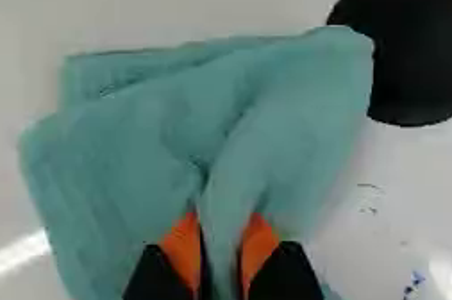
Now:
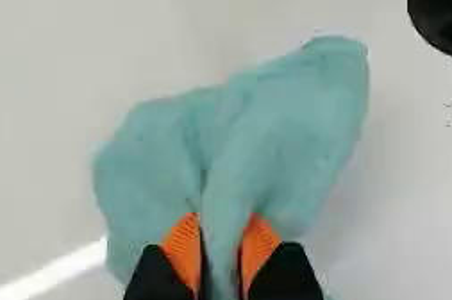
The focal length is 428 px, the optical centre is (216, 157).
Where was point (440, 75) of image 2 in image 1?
[358, 146]
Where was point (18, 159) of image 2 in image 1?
out of view
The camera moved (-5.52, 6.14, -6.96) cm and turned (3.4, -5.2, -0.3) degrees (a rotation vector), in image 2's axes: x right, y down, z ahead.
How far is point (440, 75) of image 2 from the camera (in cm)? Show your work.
Match in image 1: (358, 146)
Lens distortion: small
Corrected for the turn = (358, 146) rotated by (-3.4, 5.2, 0.3) degrees = (403, 172)
Shift in y = 172 - 75 = 97 px
Pixels from centre = 172 - 157 = 15 px
Depth = (focal length * move down - pixels from centre * move ahead) / shift = (428 * 6.14 - 15 * (-6.96)) / 97 = (2627.92 - (-104.4)) / 97 = 2732.32 / 97 = 28.2 cm
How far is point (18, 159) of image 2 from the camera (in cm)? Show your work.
Match in image 1: out of view, so can't triangulate
Depth by eye ≈ 29.9 cm
